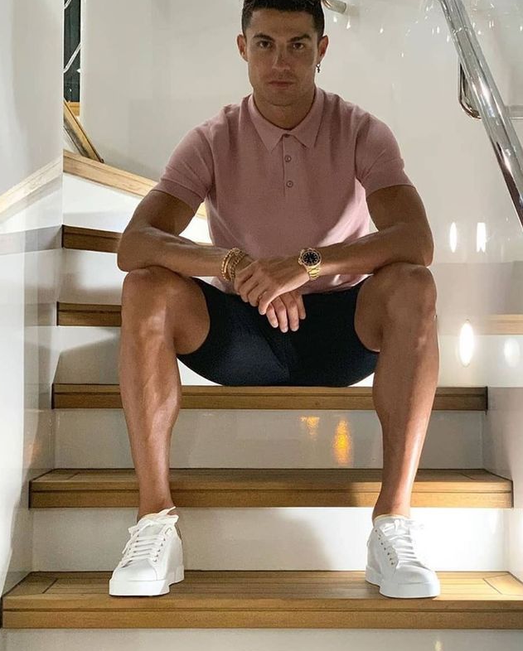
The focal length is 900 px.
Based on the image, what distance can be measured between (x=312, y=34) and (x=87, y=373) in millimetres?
970

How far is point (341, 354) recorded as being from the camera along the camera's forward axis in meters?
1.90

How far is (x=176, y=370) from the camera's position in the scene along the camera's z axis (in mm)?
1751

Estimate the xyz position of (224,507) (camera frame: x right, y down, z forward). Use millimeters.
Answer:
(-71, 348, 1726)

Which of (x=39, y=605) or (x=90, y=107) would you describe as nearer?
(x=39, y=605)

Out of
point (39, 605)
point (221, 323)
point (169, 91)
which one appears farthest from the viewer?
point (169, 91)

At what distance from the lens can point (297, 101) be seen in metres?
2.08

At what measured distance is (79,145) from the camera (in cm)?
298

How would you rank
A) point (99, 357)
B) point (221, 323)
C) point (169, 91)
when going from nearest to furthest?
point (221, 323)
point (99, 357)
point (169, 91)

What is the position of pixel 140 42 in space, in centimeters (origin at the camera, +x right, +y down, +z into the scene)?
(-44, -103, 328)

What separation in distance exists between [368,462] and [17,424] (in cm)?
77

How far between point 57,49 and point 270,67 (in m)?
0.58

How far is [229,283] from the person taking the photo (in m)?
2.02

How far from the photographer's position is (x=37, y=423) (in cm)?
187

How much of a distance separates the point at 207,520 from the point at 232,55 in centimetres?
200

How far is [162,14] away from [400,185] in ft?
5.61

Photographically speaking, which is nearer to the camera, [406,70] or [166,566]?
[166,566]

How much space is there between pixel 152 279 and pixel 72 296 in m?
0.70

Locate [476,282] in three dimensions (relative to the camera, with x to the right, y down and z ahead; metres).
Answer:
(0.51, -0.10, 2.12)

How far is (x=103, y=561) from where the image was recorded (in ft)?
5.73

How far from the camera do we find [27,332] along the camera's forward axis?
1855mm

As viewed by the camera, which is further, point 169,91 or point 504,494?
point 169,91

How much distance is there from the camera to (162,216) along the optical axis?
1.96 m
